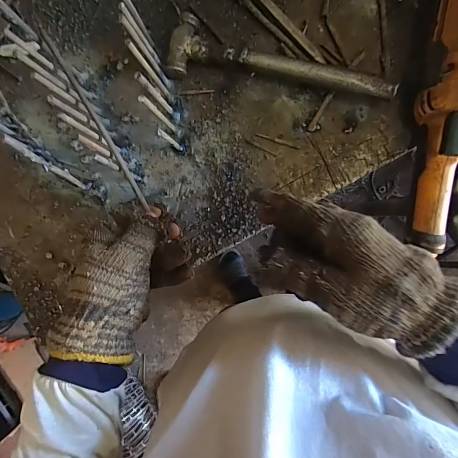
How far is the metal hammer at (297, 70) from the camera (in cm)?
34.0
